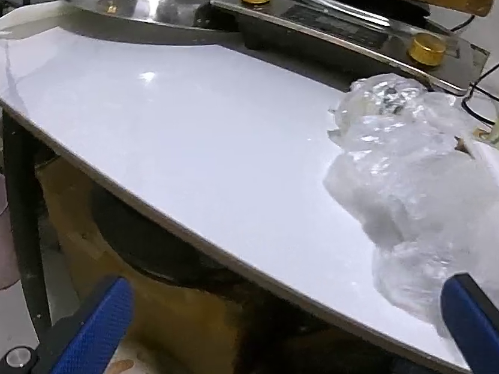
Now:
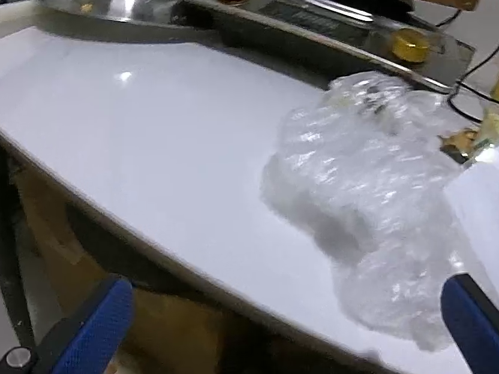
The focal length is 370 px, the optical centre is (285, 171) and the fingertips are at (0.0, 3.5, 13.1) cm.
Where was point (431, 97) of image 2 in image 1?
[446, 99]
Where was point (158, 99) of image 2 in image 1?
[184, 99]
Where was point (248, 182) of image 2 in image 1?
[276, 178]
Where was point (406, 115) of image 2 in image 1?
[422, 116]
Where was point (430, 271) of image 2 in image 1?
[451, 260]
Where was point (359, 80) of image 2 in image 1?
[378, 82]
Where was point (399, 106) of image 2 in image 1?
[415, 107]
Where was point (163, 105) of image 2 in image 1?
[191, 104]
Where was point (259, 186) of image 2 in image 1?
[287, 181]
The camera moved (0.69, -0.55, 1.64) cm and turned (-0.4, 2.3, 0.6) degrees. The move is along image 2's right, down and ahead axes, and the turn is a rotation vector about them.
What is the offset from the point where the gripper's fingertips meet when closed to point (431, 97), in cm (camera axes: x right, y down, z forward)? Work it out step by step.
Same point in image 1: (446, 99)
Lens distortion: too large to triangulate
Estimated depth ≈ 29.8 cm
Right of the camera ≈ 12.7 cm
Down from the camera ≈ -6.3 cm
From the fingertips = (right, down, depth) − fingertips = (12.7, -6.3, 29.8) − (0.0, 3.5, 13.1) = (12.7, -9.8, 16.7) cm
Would the fingertips close on that exact spot? no
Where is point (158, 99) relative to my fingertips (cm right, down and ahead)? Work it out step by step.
Same point in image 1: (184, 99)
Lens distortion: too large to triangulate
Estimated depth ≈ 30.1 cm
Right of the camera ≈ -11.0 cm
Down from the camera ≈ -6.1 cm
From the fingertips = (right, down, depth) − fingertips = (-11.0, -6.1, 30.1) − (0.0, 3.5, 13.1) = (-11.0, -9.6, 17.0) cm
Would the fingertips close on that exact spot? no
